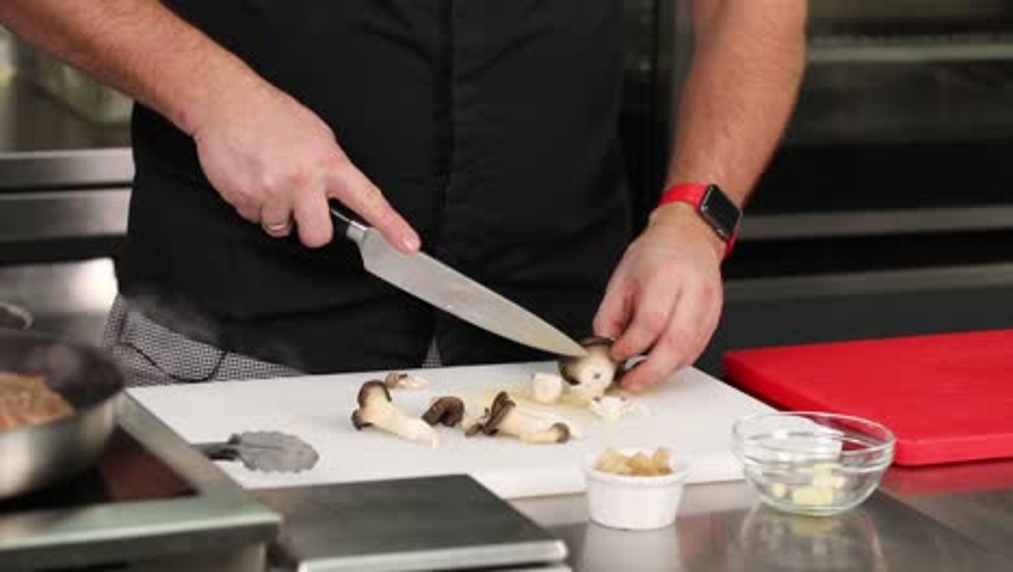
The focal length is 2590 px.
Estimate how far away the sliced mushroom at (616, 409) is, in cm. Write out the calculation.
Endpoints: (588, 407), (644, 407)
Actual size: about 3.8 cm
Apparent size = 644 - 588 = 56 px
Depth = focal length * actual size / apparent size = 2590 * 3.8 / 56 = 175.8 cm
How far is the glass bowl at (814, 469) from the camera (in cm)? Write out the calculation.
Endpoints: (733, 450), (894, 450)
Actual size: about 9.7 cm
Apparent size = 894 - 733 = 161 px
Depth = focal length * actual size / apparent size = 2590 * 9.7 / 161 = 156.0 cm
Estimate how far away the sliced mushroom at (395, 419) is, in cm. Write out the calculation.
Endpoints: (351, 417), (438, 437)
Actual size: about 5.7 cm
Apparent size = sqrt((438 - 351)^2 + (437 - 417)^2) = 89 px
Depth = focal length * actual size / apparent size = 2590 * 5.7 / 89 = 165.9 cm
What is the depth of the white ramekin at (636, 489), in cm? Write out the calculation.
Endpoints: (585, 477), (687, 477)
Actual size: about 5.9 cm
Apparent size = 687 - 585 = 102 px
Depth = focal length * actual size / apparent size = 2590 * 5.9 / 102 = 149.8 cm
